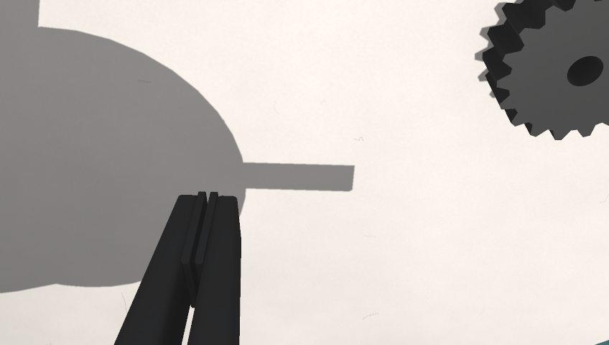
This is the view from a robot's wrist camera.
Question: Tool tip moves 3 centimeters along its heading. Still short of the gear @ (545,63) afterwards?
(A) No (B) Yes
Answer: A

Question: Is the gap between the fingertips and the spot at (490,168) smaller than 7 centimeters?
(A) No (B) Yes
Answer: A

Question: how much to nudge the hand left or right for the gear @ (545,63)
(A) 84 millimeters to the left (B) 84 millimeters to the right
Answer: B

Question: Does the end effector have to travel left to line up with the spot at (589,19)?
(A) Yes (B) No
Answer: B

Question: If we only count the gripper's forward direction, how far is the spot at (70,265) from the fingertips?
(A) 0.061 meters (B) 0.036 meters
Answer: B

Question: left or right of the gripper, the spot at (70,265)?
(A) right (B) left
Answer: B

